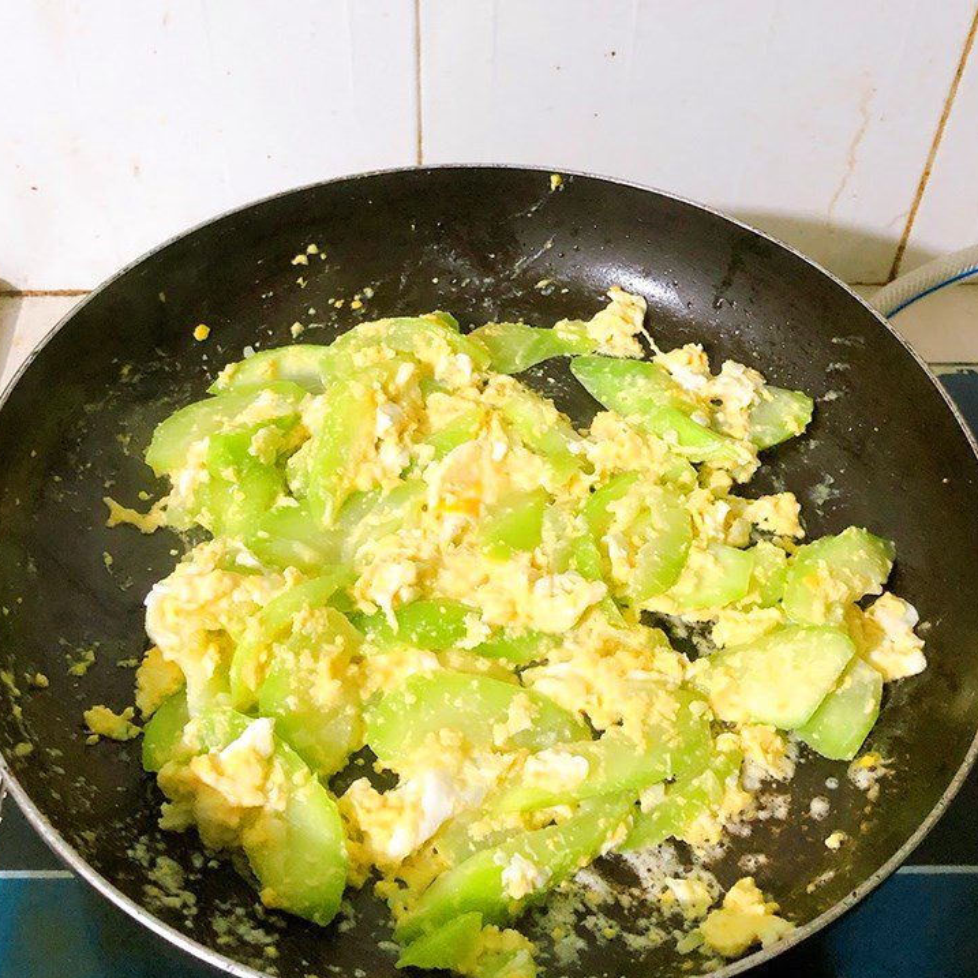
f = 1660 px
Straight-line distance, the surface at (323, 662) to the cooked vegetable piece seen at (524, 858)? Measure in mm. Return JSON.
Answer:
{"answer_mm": 70}
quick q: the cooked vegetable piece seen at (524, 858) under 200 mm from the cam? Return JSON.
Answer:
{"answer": false}
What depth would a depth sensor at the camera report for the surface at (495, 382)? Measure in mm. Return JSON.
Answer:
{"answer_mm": 467}
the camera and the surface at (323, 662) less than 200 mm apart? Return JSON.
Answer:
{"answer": false}
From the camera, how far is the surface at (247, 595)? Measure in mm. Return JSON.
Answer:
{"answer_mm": 416}
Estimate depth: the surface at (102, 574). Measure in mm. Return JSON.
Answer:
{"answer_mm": 435}
